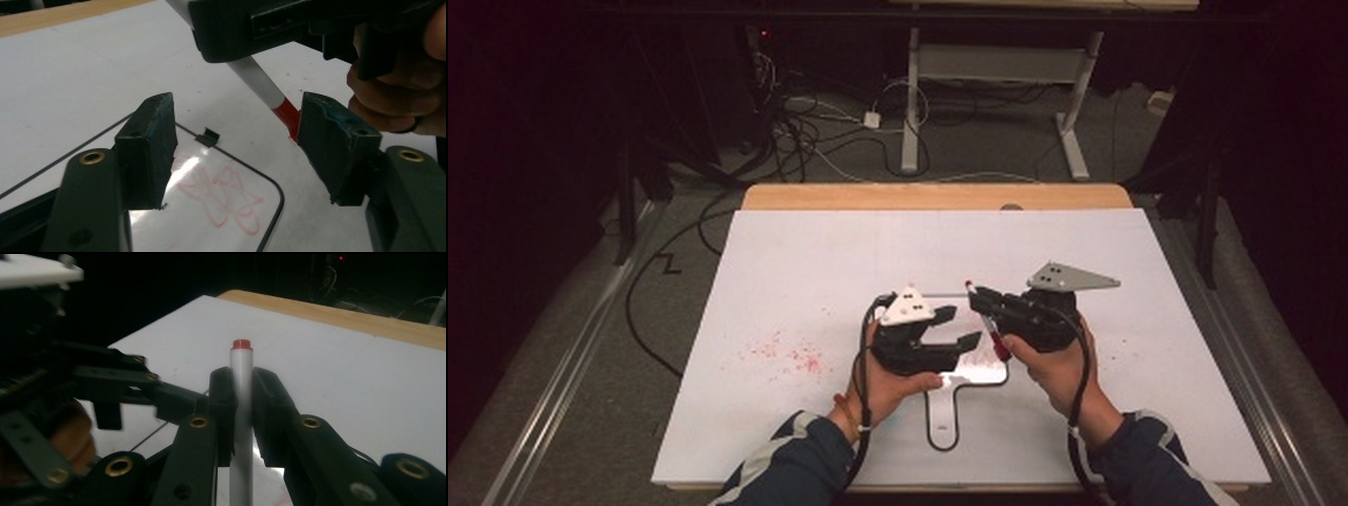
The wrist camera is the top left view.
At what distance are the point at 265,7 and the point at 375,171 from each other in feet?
0.214

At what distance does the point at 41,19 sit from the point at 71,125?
0.266 meters

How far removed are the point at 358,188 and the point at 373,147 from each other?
0.58 inches

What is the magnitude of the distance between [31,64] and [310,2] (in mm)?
303

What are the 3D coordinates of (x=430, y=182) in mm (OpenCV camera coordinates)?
(53, 14, 64)

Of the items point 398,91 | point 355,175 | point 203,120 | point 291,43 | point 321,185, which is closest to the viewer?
point 355,175

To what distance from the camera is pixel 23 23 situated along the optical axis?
1.195ft

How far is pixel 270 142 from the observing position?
25.5 cm

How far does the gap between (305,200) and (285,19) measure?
164mm

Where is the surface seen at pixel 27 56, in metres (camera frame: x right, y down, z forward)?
(-0.219, -0.078, 0.281)

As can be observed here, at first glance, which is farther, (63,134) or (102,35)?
(102,35)

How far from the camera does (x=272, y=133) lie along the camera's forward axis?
265mm

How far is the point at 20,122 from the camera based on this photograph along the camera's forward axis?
0.214m

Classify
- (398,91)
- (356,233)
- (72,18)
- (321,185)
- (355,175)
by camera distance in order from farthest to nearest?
(72,18)
(321,185)
(356,233)
(398,91)
(355,175)

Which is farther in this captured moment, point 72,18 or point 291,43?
point 291,43

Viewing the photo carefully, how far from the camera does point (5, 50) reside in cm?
28.1

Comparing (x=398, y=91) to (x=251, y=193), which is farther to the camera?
(x=251, y=193)

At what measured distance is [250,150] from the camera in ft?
0.791

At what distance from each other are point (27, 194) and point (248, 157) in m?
0.169

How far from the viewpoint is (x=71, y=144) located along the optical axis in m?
0.207

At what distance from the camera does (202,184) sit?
0.199 meters

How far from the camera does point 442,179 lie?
0.212ft

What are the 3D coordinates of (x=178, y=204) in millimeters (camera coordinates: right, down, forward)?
(-33, 57, 183)
